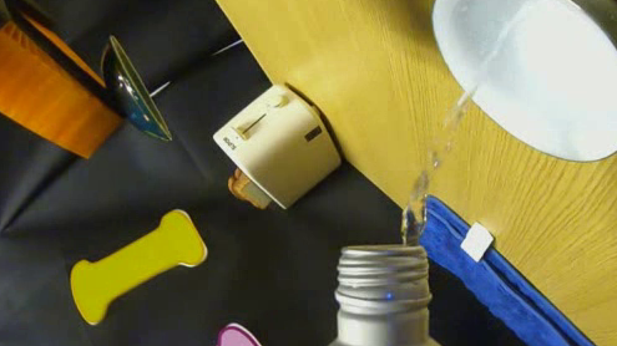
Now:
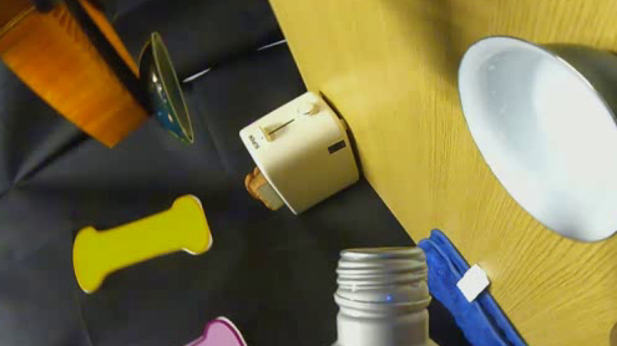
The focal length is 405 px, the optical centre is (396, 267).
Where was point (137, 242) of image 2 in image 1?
[133, 265]
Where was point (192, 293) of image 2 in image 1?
[198, 305]
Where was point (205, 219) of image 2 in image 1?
[195, 230]
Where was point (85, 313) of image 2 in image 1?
[96, 345]
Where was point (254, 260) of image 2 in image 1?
[253, 261]
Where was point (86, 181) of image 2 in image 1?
[69, 216]
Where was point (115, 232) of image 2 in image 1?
[108, 260]
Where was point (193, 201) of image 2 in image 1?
[180, 214]
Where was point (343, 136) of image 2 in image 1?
[317, 122]
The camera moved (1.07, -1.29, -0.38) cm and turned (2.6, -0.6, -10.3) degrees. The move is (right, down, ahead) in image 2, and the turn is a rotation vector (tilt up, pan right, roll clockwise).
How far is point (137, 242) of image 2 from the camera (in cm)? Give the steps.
Same point in image 1: (133, 265)
Lens distortion: too large to triangulate
Estimated depth: about 79.6 cm
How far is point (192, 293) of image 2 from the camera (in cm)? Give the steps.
Same point in image 1: (198, 305)
Lens distortion: too large to triangulate
Estimated depth: about 70.2 cm
